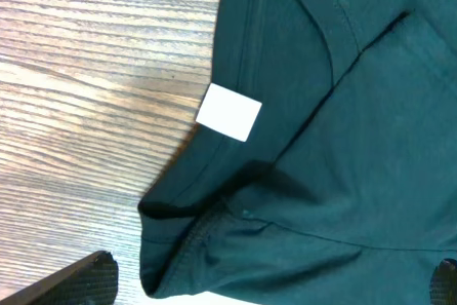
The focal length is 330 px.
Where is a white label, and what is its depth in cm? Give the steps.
Pixel: (229, 110)
Opposite edges: (202, 102), (253, 122)
Span in the image = √((253 − 202)² + (122 − 102)²) = 55 px
Physical span ≈ 3.5 cm
Distance = focal length × physical span ÷ span in the image = 330 × 3.5 ÷ 55 = 21.0 cm
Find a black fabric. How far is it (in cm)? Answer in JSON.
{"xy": [417, 158], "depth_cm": 23.8}
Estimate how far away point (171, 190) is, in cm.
22.7
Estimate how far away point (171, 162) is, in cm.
22.4
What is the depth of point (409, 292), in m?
0.27
